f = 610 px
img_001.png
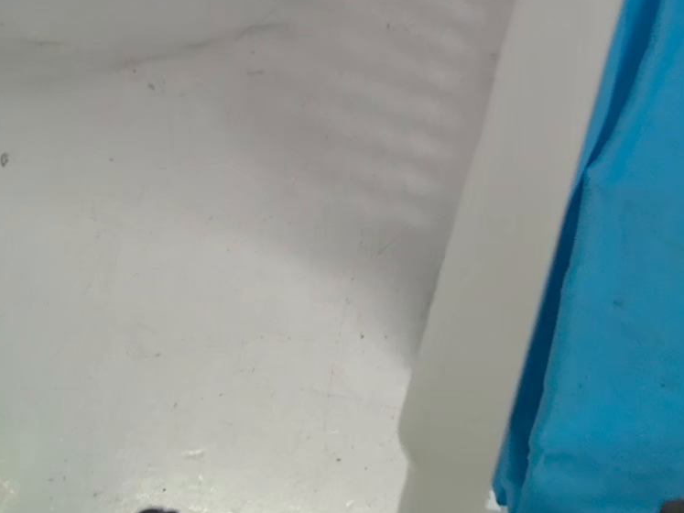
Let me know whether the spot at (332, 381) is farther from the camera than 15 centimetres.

Yes.

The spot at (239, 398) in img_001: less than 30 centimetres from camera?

Yes.

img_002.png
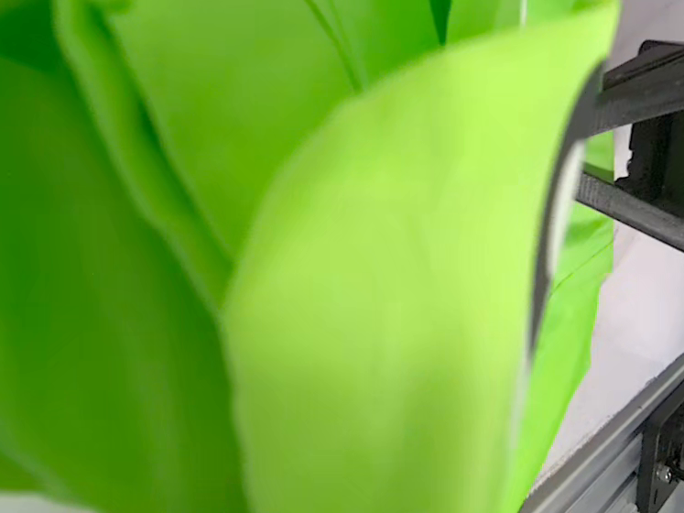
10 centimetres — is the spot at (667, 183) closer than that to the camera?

No.

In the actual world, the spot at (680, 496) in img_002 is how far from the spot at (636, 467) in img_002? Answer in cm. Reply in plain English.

~12.3 centimetres

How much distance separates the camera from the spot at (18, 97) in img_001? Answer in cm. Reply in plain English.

Its depth is about 16.6 centimetres.

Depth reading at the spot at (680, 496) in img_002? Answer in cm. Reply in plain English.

About 51.8 centimetres from the camera.

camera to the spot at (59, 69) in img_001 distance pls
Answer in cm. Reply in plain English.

Somewhere near 16.7 centimetres.

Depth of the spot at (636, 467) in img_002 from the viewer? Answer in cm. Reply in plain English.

43.4 centimetres or so.

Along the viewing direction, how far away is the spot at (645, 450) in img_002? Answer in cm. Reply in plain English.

Its depth is about 43.3 centimetres.

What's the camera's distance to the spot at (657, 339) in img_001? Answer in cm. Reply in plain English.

The camera is 18.9 centimetres from the spot at (657, 339) in img_001.

